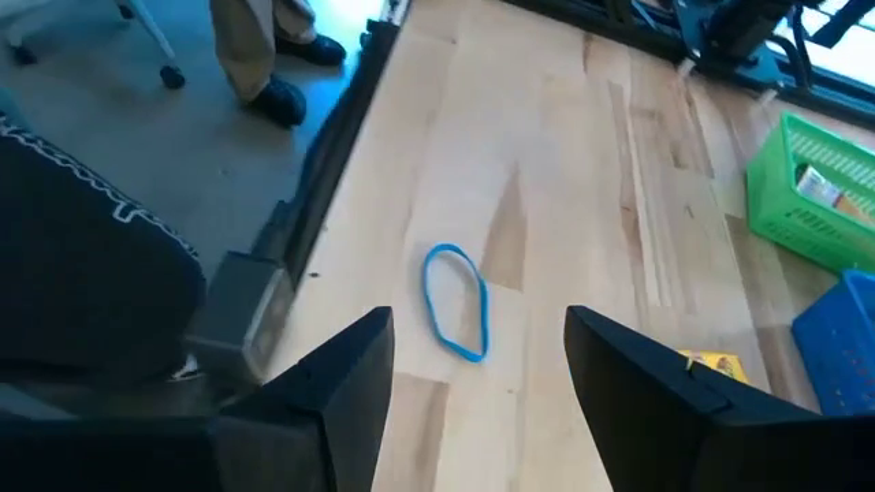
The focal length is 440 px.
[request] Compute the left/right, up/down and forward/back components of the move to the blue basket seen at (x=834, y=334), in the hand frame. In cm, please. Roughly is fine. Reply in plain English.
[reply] I'd say 25 centimeters to the right, 10 centimeters down and 16 centimeters forward.
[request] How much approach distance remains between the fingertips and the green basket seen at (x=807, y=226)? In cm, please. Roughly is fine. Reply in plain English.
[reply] The green basket seen at (x=807, y=226) is 25 centimeters ahead.
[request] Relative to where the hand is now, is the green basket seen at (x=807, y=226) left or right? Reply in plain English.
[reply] Should be right.
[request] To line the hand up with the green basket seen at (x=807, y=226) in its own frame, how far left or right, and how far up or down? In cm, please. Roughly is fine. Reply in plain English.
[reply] The alignment correction needed for the green basket seen at (x=807, y=226) in the tool frame is 28 centimeters to the right and 6 centimeters down.
